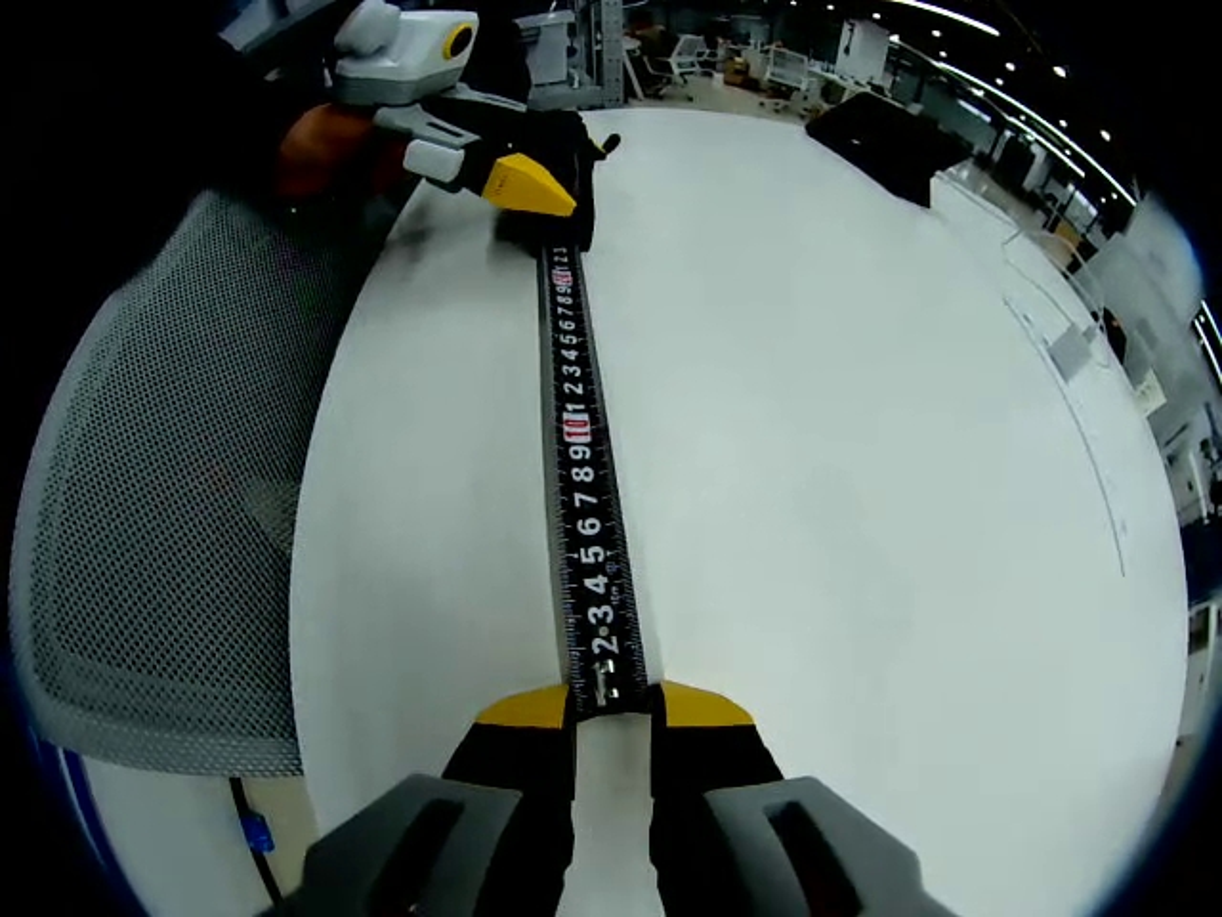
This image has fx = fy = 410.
What's the minimum gripper opening that fits around the black tape measure seen at (608, 682)?
0.020 m
From this vantage point, how far off is the black tape measure seen at (608, 682)?
0.105 m
